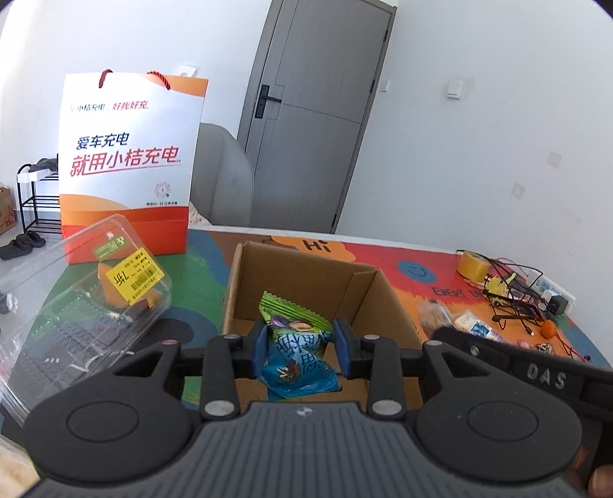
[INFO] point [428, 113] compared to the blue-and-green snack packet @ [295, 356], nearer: The blue-and-green snack packet @ [295, 356].
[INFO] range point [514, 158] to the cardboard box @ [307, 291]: 1.0 m.
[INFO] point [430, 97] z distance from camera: 1.3 m.
